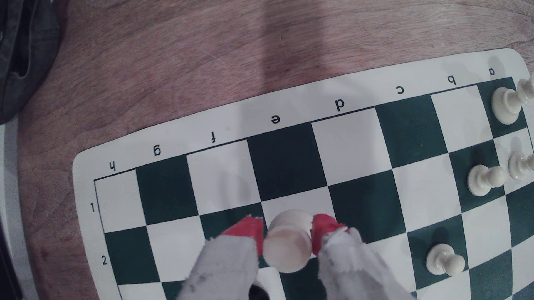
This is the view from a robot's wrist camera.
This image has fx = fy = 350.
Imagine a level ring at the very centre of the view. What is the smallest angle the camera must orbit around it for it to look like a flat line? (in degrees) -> 78
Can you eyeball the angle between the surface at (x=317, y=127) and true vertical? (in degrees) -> 90
